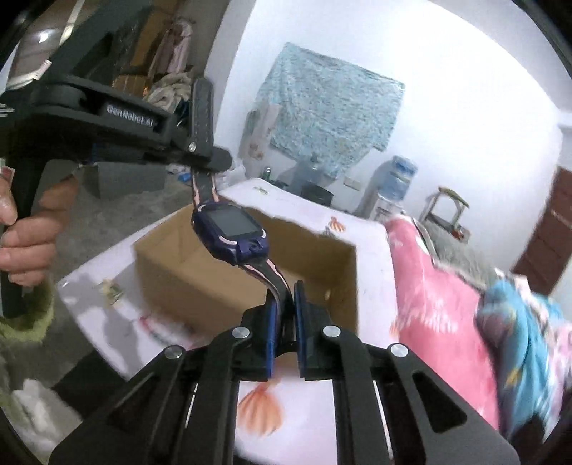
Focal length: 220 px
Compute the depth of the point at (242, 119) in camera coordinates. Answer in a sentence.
It's 184.4 cm away.
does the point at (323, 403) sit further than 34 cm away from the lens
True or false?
False
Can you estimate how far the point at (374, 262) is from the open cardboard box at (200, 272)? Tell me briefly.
~42.8 cm
